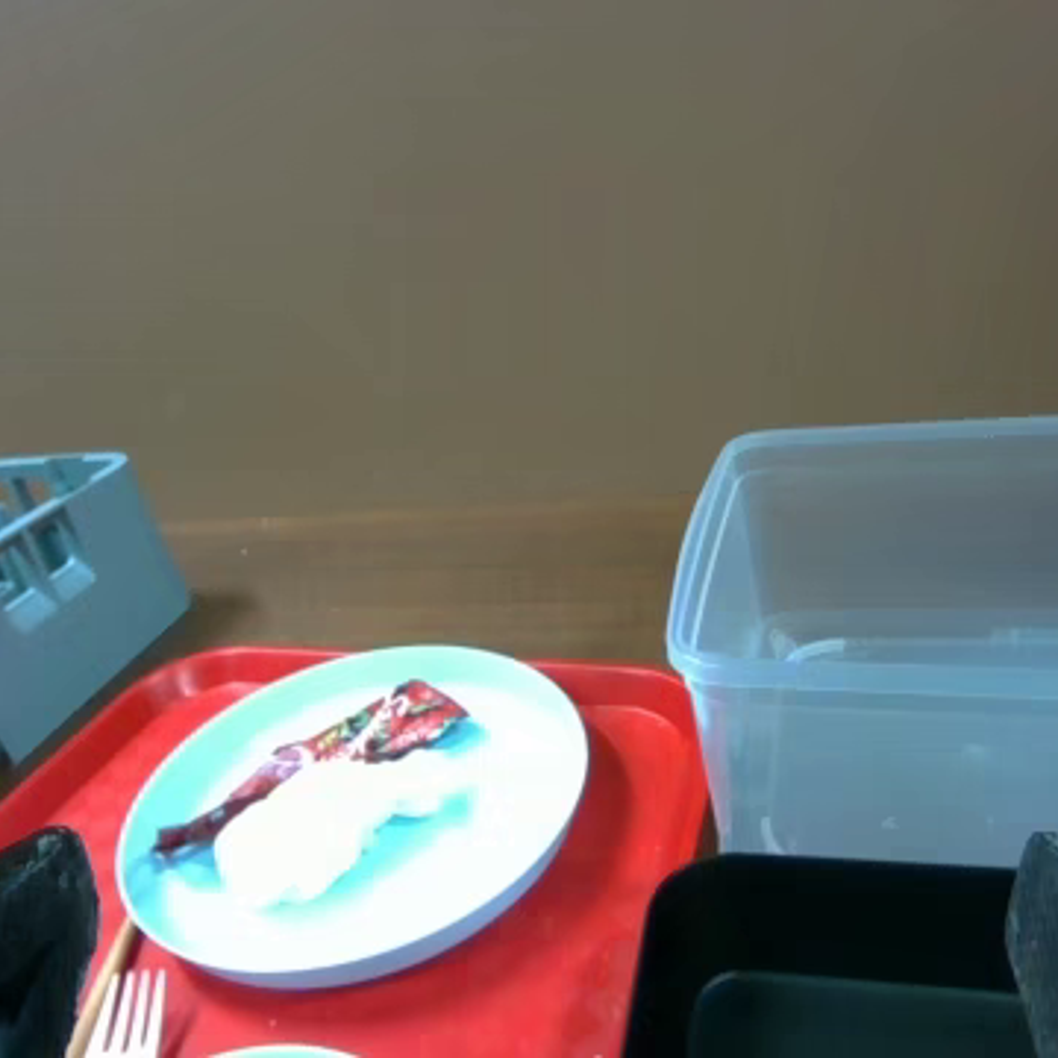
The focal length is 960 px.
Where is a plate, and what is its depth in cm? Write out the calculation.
Position in the image: (448, 868)
Edges: (127, 910), (582, 728)
Apparent size = sqrt((582 - 127)**2 + (910 - 728)**2) = 490 px
Actual size ~ 17.8 cm
Depth = focal length * actual size / apparent size = 960 * 17.8 / 490 = 34.9 cm
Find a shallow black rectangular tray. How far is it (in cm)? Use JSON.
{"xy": [812, 956], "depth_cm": 28.9}
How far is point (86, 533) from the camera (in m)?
0.519
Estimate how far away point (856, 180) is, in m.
0.532
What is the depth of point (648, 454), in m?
0.632
